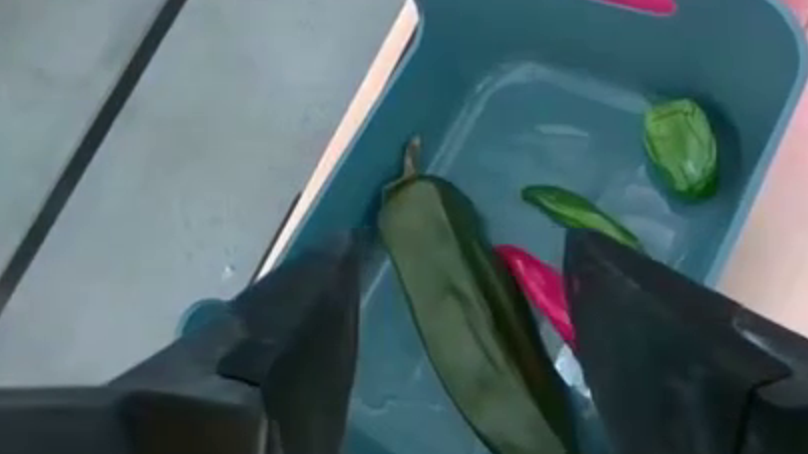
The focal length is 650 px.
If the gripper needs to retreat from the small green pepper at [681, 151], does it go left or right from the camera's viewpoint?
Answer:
left
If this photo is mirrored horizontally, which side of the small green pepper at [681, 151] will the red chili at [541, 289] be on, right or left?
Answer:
right
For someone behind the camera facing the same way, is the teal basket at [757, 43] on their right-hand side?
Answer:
yes
